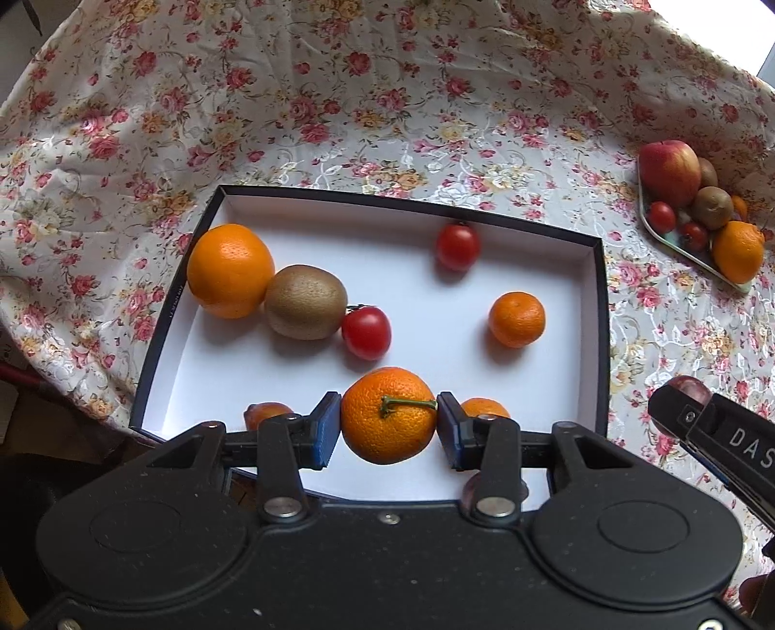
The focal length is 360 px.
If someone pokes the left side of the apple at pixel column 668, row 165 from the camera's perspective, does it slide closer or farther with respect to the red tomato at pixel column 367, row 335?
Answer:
farther
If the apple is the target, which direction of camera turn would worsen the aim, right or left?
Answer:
left
